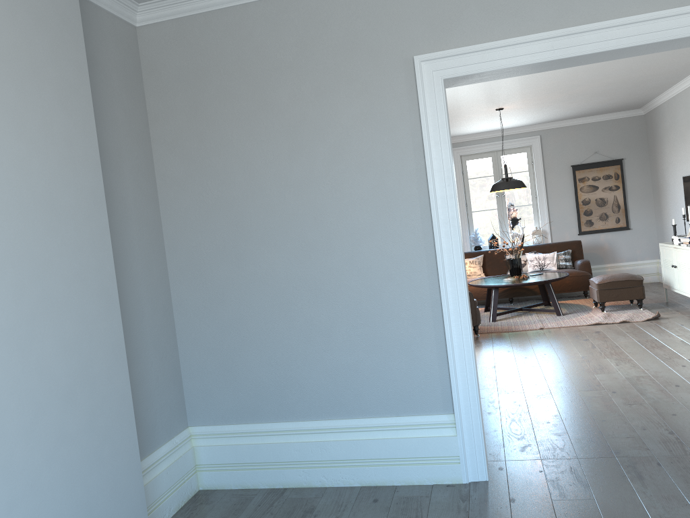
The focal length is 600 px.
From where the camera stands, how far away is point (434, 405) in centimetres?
314

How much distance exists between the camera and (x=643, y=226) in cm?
951

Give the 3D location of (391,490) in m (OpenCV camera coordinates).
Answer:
(0.24, 1.22, 3.11)

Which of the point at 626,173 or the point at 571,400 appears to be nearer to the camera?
the point at 571,400

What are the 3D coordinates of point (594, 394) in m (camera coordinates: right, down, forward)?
(1.79, 1.00, 4.28)

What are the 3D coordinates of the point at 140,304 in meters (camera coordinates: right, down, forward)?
(-1.07, 0.26, 3.12)

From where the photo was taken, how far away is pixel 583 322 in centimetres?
689

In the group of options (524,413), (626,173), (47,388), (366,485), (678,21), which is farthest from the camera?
(626,173)

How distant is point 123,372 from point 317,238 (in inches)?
48.1

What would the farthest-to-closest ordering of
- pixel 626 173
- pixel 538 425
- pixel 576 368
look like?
pixel 626 173 > pixel 576 368 > pixel 538 425

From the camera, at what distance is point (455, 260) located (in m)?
3.05

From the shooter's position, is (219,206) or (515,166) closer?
(219,206)

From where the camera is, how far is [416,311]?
10.3 ft

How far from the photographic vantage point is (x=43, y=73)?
2178 mm

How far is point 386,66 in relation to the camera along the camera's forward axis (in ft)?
10.1

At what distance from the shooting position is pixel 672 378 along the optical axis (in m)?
4.42

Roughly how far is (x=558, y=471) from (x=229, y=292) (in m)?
2.00

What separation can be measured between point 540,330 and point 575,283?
2.10 meters

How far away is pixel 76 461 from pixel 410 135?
6.88 feet

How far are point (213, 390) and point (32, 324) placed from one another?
155 cm

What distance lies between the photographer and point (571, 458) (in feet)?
10.6

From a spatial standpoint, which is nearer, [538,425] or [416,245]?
[416,245]

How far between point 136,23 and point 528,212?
25.7ft
